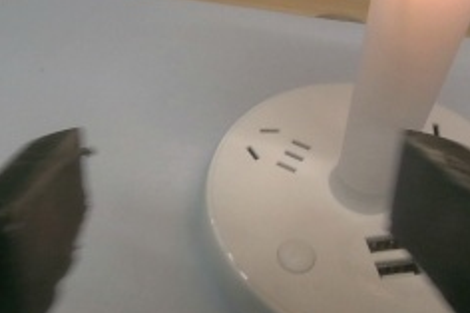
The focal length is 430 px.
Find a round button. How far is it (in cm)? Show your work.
Location: (295, 256)
Edges: (277, 256), (315, 256)
Apparent span = 315 - 277 = 38 px
True span ~ 1.2 cm
Depth = focal length * true span / apparent span = 430 * 1.2 / 38 = 13.6 cm
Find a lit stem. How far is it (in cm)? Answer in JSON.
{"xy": [421, 24], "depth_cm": 9.7}
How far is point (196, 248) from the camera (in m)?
0.179
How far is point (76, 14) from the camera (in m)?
0.308
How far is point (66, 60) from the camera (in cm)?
27.2
